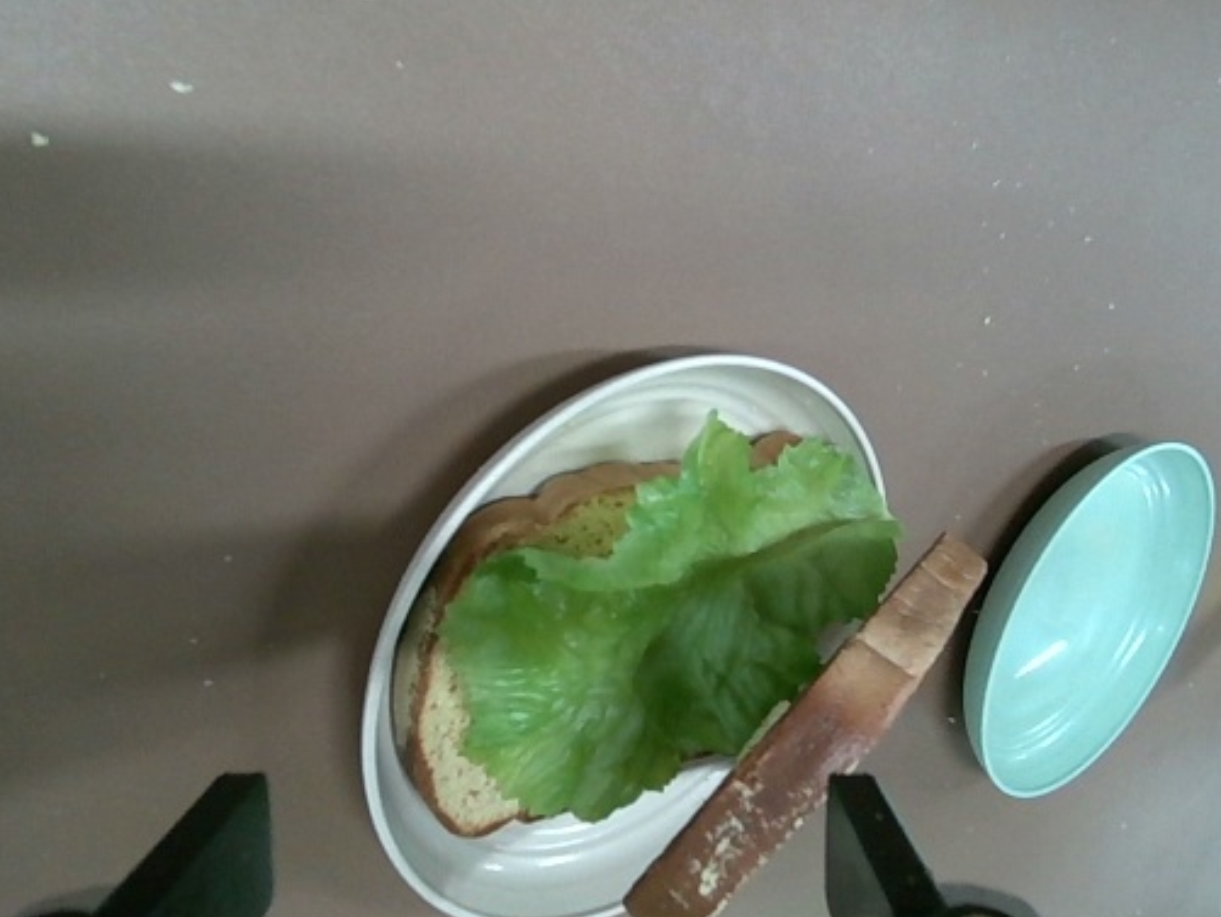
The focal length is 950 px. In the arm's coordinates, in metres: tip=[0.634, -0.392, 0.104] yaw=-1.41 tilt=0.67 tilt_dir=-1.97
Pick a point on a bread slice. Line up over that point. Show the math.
Bread slice: at (854, 699)
Where the gripper would land: (332, 530)
Error right in the picture ≈ 0.092 m
Error up in the picture ≈ -0.032 m
Picture right, in the arm's axes = (cos(yaw), sin(yaw)) = (cos(-1.41), sin(-1.41)) = (0.160, -0.987)
Picture up, in the arm's axes = (-sin(yaw), cos(yaw)) = (0.987, 0.160)
Move = error right × picture right + error up × picture up = 0.092 × (0.160, -0.987) + (-0.032) × (0.987, 0.160) = (-0.017, -0.096) m
Goal = tip + move = (0.634, -0.392) + (-0.017, -0.096) = (0.617, -0.488) m
Length of the move = √((-0.017)² + (-0.096)²) = 0.097 m
Lined up before the move (within 0.02 m)? 0.097 ≥ 0.02, so no
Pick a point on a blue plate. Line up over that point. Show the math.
Blue plate: at (1093, 594)
Where the gripper would land: (332, 530)
Error right in the picture ≈ 0.399 m
Error up in the picture ≈ -0.172 m
Picture right, in the arm's axes = (cos(yaw), sin(yaw)) = (cos(-1.41), sin(-1.41)) = (0.160, -0.987)
Picture up, in the arm's axes = (-sin(yaw), cos(yaw)) = (0.987, 0.160)
Move = error right × picture right + error up × picture up = 0.399 × (0.160, -0.987) + (-0.172) × (0.987, 0.160) = (-0.106, -0.421) m
Goal = tip + move = (0.634, -0.392) + (-0.106, -0.421) = (0.528, -0.813) m
Length of the move = √((-0.106)² + (-0.421)²) = 0.434 m
Lined up before the move (within 0.02 m)? 0.434 ≥ 0.02, so no
